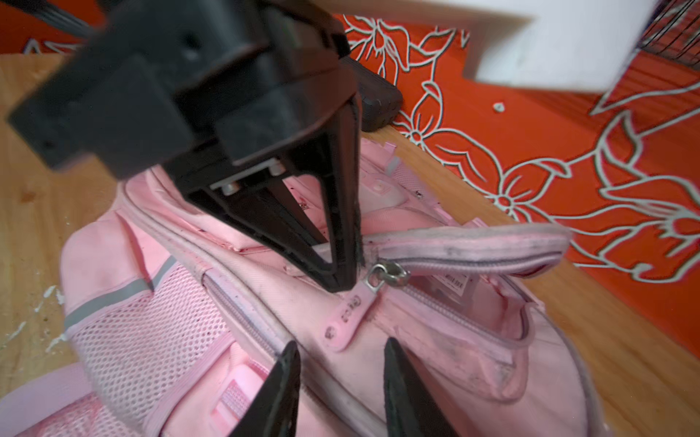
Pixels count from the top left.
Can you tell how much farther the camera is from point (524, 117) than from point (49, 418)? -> roughly 0.280 metres
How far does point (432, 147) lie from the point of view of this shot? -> roughly 0.575 metres
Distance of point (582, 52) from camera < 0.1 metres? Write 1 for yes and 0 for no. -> 1
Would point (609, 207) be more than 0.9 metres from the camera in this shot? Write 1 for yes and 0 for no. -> 0
